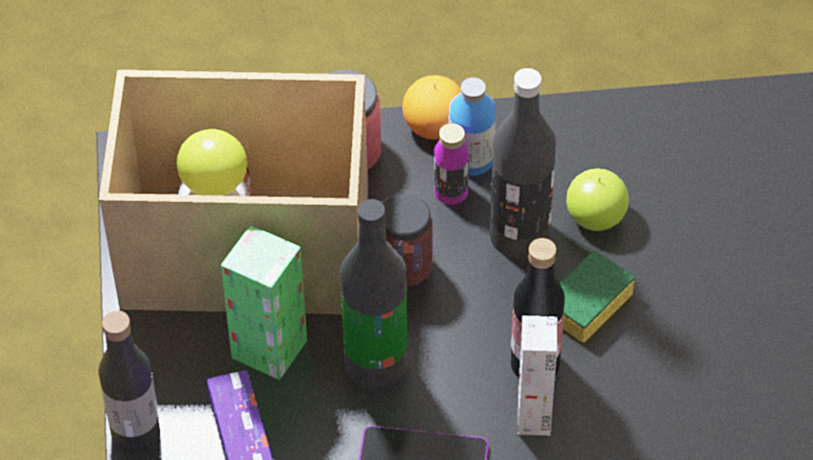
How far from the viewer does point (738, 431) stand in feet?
9.235

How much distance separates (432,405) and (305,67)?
4.443 ft

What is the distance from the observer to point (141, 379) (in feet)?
8.843

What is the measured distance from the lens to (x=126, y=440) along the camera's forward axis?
2.777 m

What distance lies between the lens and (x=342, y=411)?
283.6cm

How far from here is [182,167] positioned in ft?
9.313

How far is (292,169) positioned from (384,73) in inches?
43.06

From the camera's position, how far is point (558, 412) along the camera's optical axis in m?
2.833

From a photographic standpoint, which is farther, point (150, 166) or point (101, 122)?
point (101, 122)

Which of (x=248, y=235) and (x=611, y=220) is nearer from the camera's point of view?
(x=248, y=235)

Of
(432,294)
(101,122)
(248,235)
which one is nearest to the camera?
(248,235)

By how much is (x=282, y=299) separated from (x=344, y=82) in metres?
0.289

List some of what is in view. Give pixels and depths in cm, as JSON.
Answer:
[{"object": "jar", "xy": [410, 234], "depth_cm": 286.3}, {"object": "box", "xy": [265, 302], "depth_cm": 274.5}]

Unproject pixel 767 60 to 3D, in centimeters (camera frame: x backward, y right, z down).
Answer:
(-408.6, 62.3, -29.2)

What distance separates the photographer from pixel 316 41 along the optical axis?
4.122 m

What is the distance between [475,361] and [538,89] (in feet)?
1.156

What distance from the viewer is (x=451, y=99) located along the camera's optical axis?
304.2 centimetres

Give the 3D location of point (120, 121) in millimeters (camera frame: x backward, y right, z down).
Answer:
(-2849, -345, -131)
